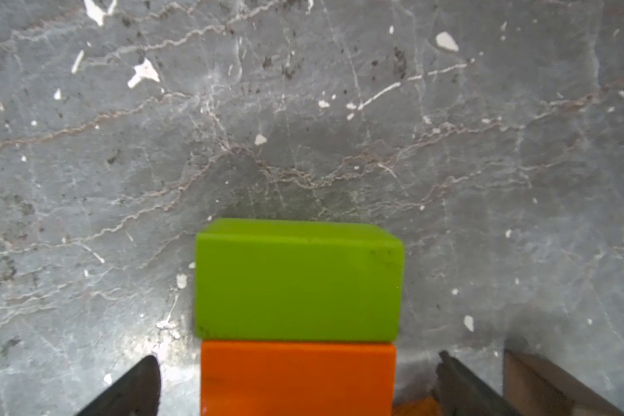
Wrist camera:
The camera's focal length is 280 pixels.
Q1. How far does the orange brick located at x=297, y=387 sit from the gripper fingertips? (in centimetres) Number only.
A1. 1.1

